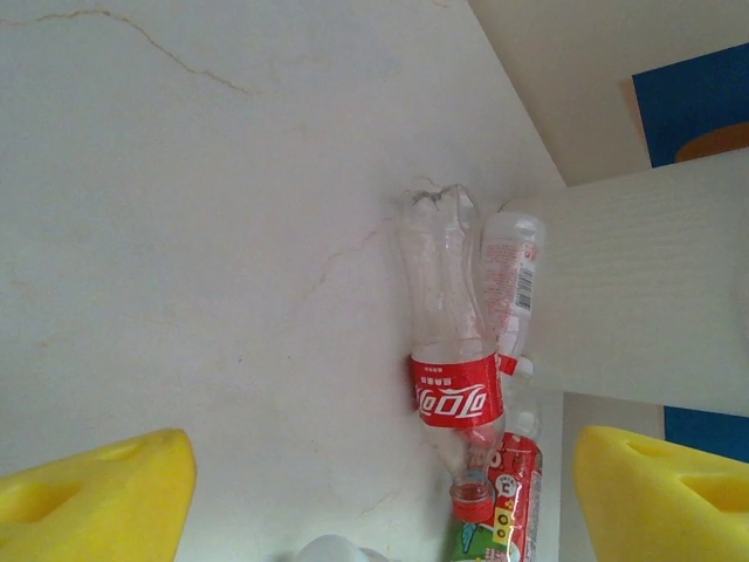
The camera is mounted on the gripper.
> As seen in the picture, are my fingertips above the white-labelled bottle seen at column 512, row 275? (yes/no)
No.
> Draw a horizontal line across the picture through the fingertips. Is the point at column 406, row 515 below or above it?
In the picture, the point at column 406, row 515 is below the fingertips.
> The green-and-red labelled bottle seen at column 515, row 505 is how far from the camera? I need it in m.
Roughly 0.356 m.
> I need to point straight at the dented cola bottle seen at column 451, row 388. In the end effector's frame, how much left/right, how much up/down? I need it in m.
You'd move 0.048 m right and 0.125 m down.
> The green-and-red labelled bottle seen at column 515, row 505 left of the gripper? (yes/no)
No
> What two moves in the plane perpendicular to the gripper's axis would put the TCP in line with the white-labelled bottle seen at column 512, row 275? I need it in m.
It's 0.114 m right and 0.096 m down.
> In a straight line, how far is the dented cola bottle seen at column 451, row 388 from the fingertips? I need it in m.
Around 0.221 m, I'd say.
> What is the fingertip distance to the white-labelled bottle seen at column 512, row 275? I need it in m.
Roughly 0.327 m.
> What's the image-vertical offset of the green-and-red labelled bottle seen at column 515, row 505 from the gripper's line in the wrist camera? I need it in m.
Target offset 0.241 m down.
